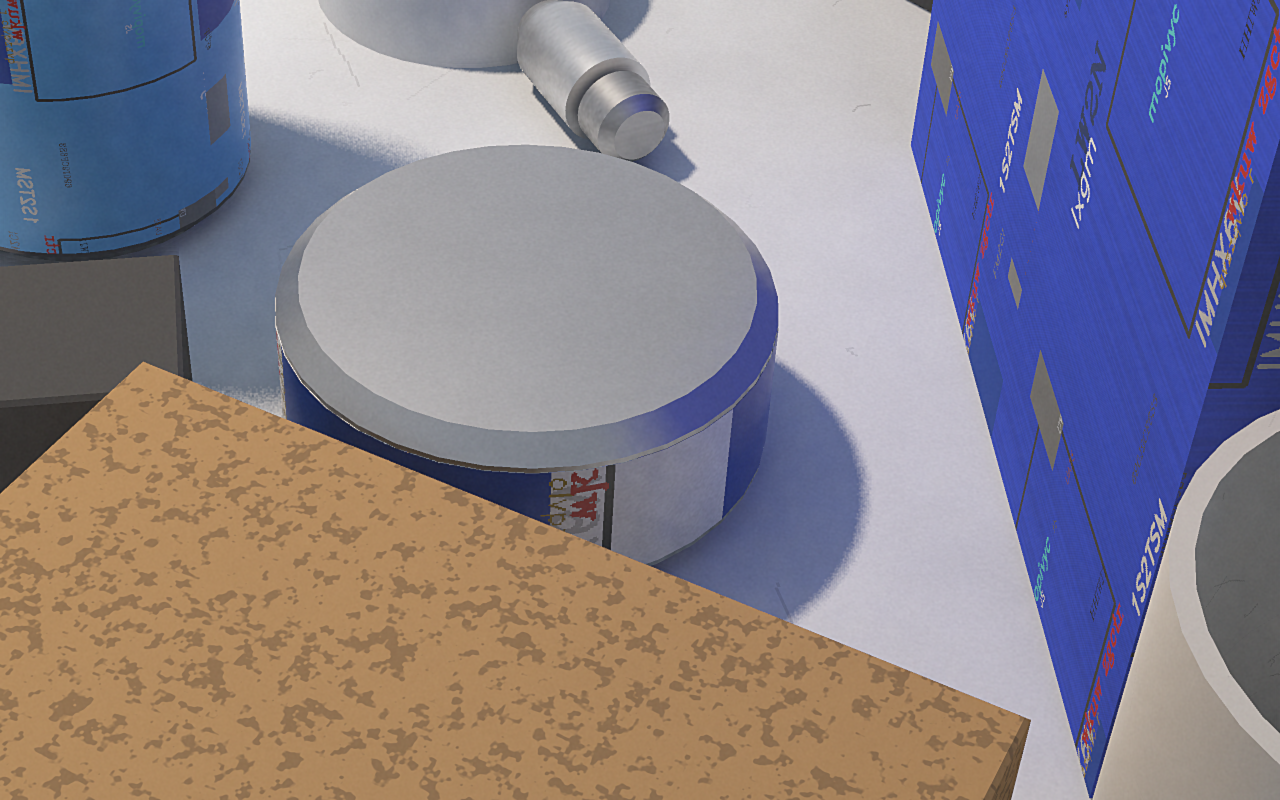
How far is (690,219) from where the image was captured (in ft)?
1.282

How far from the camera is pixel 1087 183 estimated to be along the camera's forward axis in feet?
1.117

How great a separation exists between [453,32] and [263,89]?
0.138 feet

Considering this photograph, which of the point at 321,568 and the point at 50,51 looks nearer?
the point at 321,568

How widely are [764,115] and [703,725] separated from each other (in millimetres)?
207

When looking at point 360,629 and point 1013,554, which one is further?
point 1013,554

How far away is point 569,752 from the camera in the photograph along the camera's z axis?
29.5 cm

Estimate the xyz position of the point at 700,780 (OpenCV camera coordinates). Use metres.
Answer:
(0.008, 0.050, 0.292)

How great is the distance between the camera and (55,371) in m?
0.360

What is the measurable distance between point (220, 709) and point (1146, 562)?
0.129m

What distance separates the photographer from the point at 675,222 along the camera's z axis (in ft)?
1.279

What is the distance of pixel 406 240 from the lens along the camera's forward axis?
382 millimetres

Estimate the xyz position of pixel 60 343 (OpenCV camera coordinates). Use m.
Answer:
(-0.094, -0.009, 0.365)

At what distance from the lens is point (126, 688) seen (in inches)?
11.79

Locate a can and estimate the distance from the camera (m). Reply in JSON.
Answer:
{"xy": [539, 339], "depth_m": 0.364}

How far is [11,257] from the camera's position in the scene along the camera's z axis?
429 millimetres

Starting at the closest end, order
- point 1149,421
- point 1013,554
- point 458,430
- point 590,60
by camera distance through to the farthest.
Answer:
1. point 1149,421
2. point 458,430
3. point 1013,554
4. point 590,60

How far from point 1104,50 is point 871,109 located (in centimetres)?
15.2
